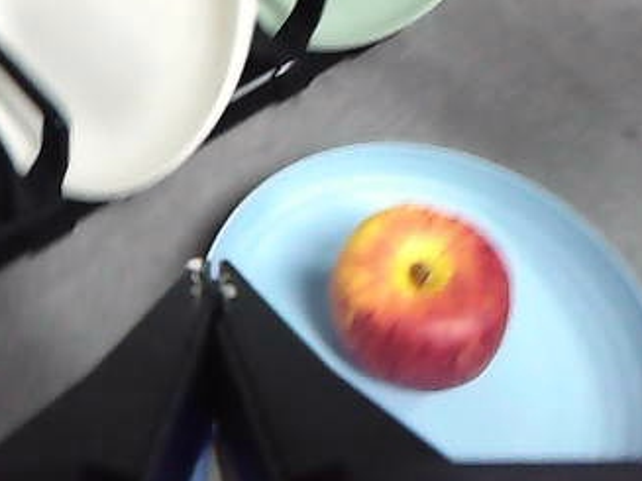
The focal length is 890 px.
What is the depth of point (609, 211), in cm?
46.1
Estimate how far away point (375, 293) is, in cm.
34.9
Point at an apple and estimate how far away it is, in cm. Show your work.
Location: (417, 297)
Endpoints: (333, 269), (506, 326)
Size in the image = sqrt((506 - 333)^2 + (326 - 269)^2) = 182 px
Real size ≈ 6.9 cm
Distance = focal length * real size / size in the image = 890 * 6.9 / 182 = 33.7 cm
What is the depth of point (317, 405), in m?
0.089
